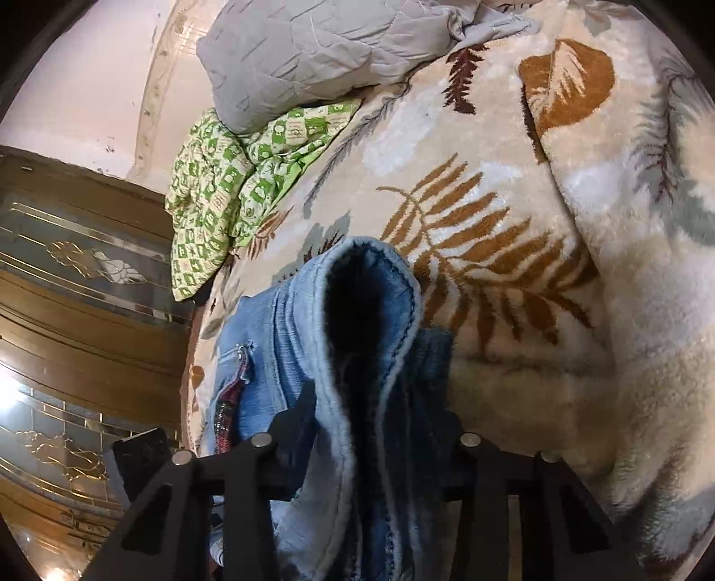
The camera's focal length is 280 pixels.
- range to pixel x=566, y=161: 3.8 inches.
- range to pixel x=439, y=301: 5.9 inches.
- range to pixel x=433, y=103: 7.7 inches.
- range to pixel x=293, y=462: 2.9 inches.
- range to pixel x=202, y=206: 18.0 inches.
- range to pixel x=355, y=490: 3.2 inches.
